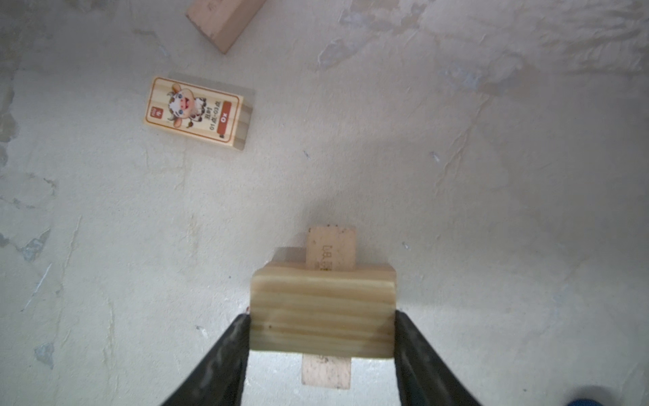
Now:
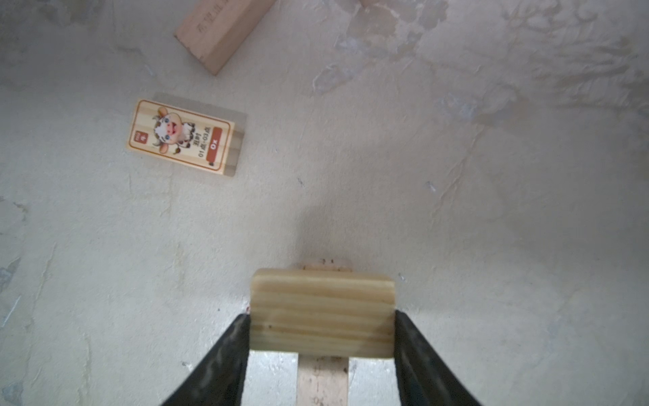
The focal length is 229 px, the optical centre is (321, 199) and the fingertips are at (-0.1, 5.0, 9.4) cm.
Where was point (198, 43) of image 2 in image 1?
[209, 21]
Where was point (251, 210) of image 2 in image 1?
[259, 182]
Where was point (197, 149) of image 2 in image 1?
[208, 123]
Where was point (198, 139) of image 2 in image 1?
[209, 113]
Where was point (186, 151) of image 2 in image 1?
[198, 125]
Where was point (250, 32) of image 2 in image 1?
[257, 10]
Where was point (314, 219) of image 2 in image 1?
[320, 190]
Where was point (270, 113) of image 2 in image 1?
[277, 88]
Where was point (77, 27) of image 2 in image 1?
[97, 13]
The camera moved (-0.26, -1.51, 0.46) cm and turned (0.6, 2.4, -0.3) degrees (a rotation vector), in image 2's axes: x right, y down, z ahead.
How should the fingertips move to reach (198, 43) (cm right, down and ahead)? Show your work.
Same point in image 1: (209, 21)
Lens distortion: small, but non-square pixels can throw off triangulation
Depth ≈ 13.0 cm
Right of the camera ≈ -7.0 cm
Down from the camera ≈ -8.3 cm
From the fingertips = (right, down, depth) − fingertips = (-7.0, -8.3, 13.0) − (-0.1, 5.0, 9.4) = (-6.9, -13.3, 3.6) cm
Between the fingers? no
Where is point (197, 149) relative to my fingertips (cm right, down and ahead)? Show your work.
Same point in image 1: (208, 123)
Lens distortion: small
Without the rotation = (208, 123) rotated by (-0.6, -2.4, 0.3) degrees = (197, 123)
Parallax in y = 123 − 149 = -26 px
Pixels from centre = 123 − 199 = -76 px
Depth = (focal length × move down − pixels from centre × move ahead) ÷ parallax = (229 × (-1.51) − (-76) × 0.46) ÷ (-26) = (-345.79 − (-34.96)) ÷ (-26) = -310.83 ÷ (-26) = 12.0 cm
Right of the camera = (x − centre x) × depth ÷ focal length = (197 − 321) × 12.0 ÷ 229 = -6.5 cm
Down from the camera = (y − centre y) × depth ÷ focal length = (149 − 199) × 12.0 ÷ 229 = -2.6 cm
From the fingertips = (right, down, depth) − fingertips = (-6.5, -2.6, 12.0) − (-0.1, 5.0, 9.4) = (-6.4, -7.6, 2.6) cm
Between the fingers? no
